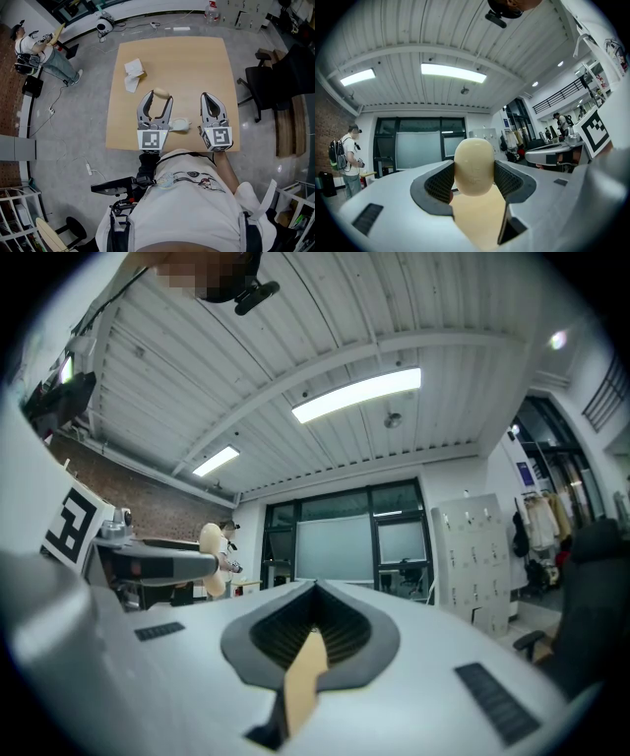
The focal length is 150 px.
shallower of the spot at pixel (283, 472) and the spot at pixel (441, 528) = the spot at pixel (441, 528)
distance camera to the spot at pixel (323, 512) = 3.09 metres
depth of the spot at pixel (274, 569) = 3.25 metres
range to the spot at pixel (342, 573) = 2.54 metres
